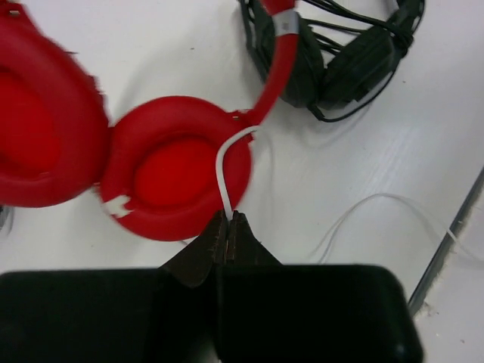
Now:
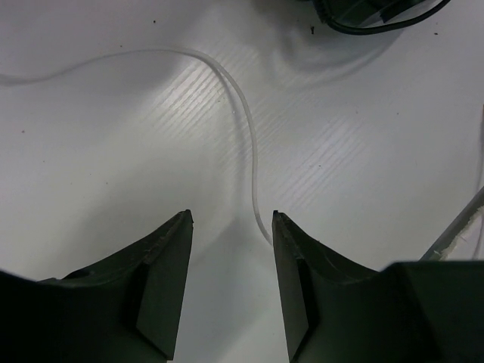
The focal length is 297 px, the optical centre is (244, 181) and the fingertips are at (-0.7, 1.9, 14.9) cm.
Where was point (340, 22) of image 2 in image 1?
[328, 117]
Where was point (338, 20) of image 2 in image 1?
[327, 117]
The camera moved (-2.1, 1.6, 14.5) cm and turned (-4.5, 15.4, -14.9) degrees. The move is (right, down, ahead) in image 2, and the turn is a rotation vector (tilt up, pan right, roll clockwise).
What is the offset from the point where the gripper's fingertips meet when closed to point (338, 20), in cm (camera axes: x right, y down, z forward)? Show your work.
In image 1: (327, 117)
Lens distortion: small
Corrected for the turn = (327, 117) rotated by (4.5, -15.4, 14.9) degrees = (263, 109)
Parallax in y = 109 - 20 = 89 px
Pixels from centre = 109 - 181 = -72 px
Depth = (focal length * move down - pixels from centre * move ahead) / parallax = (297 * 1.6 - (-72) * 14.5) / 89 = (475.2 - (-1044)) / 89 = 1519.2 / 89 = 17.1 cm
Right of the camera = (x - centre x) * depth / focal length = (338 - 244) * 17.1 / 297 = 5.4 cm
Down from the camera = (y - centre y) * depth / focal length = (20 - 181) * 17.1 / 297 = -9.3 cm
From the fingertips = (right, down, depth) - fingertips = (5.4, -9.3, 17.1) - (-0.7, 1.9, 14.9) = (6.1, -11.2, 2.2) cm
Between the fingers? no
